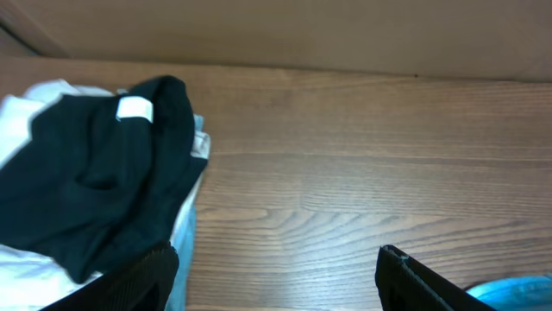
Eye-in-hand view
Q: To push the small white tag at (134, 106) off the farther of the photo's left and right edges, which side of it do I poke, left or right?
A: Left
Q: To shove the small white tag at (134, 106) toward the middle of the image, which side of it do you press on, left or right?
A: Left
